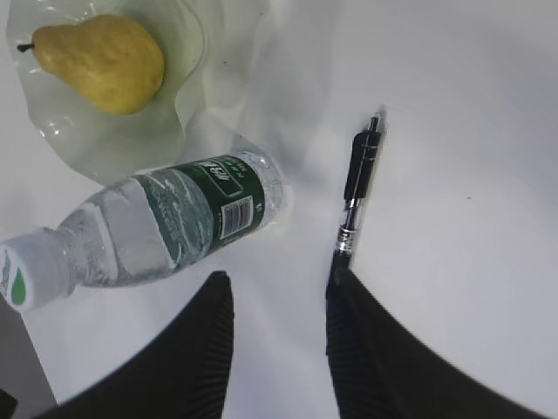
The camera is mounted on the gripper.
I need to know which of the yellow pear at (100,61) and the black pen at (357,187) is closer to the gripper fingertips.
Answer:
black pen
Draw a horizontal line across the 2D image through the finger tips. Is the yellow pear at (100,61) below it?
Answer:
no
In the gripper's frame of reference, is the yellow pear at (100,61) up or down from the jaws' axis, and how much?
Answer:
up by 32 mm
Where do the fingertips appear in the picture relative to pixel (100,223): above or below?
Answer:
below
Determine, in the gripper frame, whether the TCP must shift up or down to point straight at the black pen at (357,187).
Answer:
down
